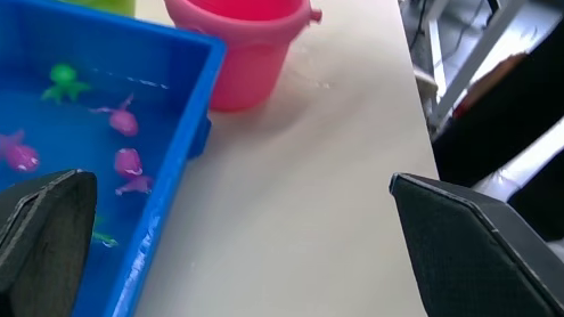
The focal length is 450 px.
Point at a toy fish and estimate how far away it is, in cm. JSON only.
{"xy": [128, 164], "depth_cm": 29.7}
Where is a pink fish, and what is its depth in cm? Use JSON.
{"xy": [22, 159], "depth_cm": 28.9}
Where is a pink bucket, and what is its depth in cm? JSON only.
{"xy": [242, 1], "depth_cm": 41.1}
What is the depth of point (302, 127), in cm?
39.6
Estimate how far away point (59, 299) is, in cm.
7.6
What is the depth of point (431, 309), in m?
0.085
